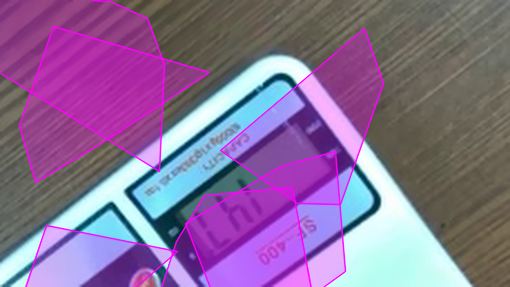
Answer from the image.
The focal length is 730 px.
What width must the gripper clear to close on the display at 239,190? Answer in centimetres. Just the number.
2.0

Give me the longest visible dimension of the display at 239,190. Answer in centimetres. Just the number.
5.1

